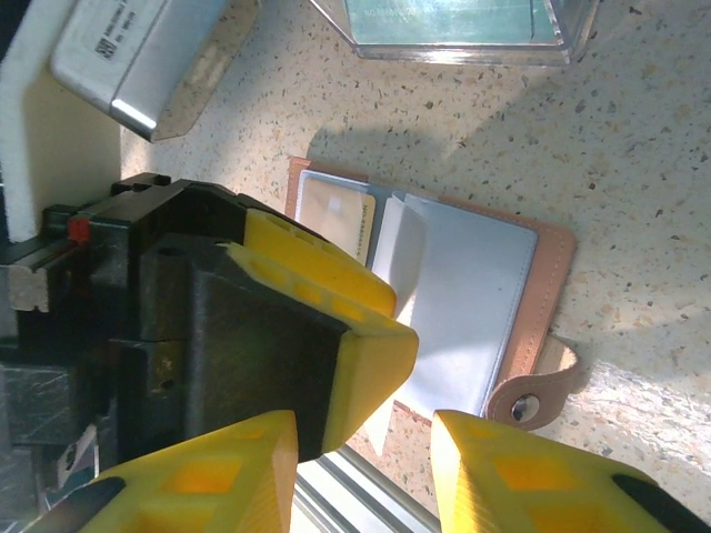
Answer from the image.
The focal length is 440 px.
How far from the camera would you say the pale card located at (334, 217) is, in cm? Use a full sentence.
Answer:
The camera sees the pale card located at (334, 217) at a depth of 22 centimeters.
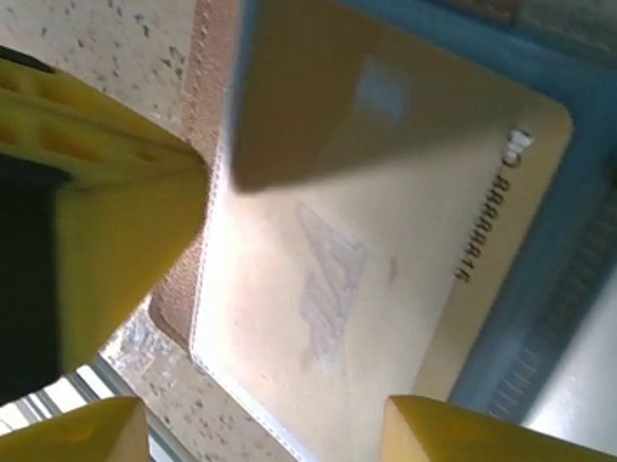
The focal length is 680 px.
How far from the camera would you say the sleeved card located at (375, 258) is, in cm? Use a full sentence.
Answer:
The camera sees the sleeved card located at (375, 258) at a depth of 11 centimeters.
